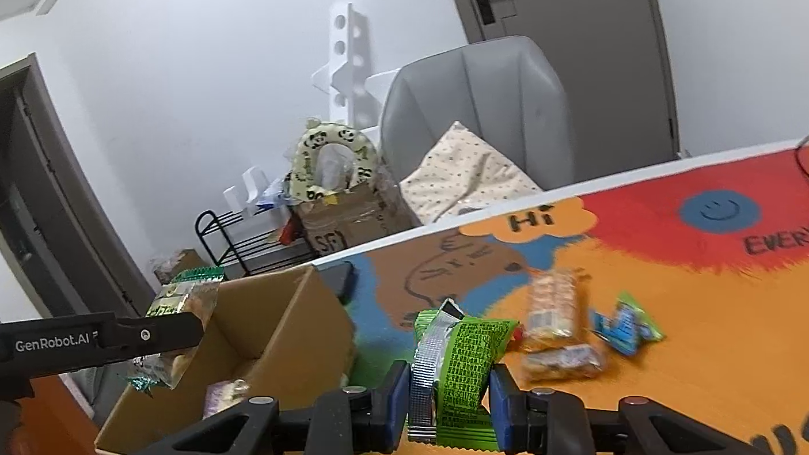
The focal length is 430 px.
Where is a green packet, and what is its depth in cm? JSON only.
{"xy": [467, 375], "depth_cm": 12.8}
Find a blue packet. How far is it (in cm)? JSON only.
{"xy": [625, 326], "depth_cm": 27.9}
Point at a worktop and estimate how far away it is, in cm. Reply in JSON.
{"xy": [729, 349], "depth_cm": 25.8}
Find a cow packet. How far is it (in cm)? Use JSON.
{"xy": [184, 298], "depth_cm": 19.7}
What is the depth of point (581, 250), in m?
0.413
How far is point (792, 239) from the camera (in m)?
0.315
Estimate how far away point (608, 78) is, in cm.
168.3
